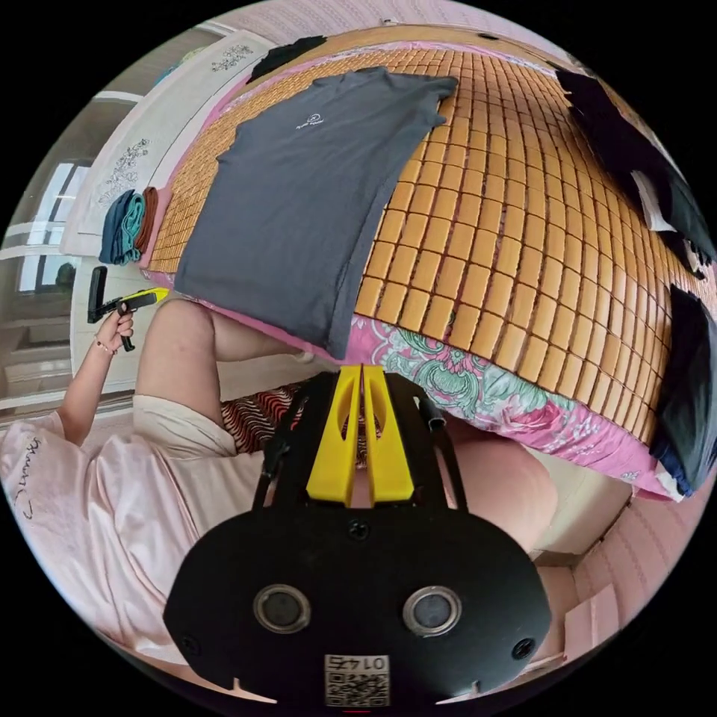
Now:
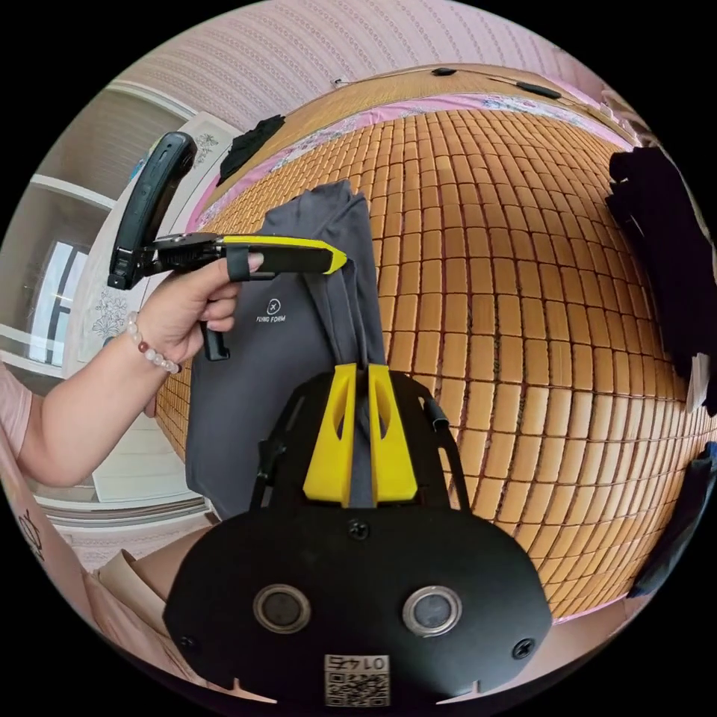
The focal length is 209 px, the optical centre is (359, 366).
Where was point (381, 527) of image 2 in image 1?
on the gripper
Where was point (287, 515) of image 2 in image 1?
on the gripper
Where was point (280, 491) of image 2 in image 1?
on the gripper
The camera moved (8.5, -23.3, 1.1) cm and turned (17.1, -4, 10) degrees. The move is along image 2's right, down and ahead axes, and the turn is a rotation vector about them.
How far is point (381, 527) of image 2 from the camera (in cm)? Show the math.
In image 1: it moves with the camera, so can't triangulate
Depth by eye ~ 4.4 cm
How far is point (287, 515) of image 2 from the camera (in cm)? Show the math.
In image 1: it moves with the camera, so can't triangulate
Depth by eye ~ 4.6 cm
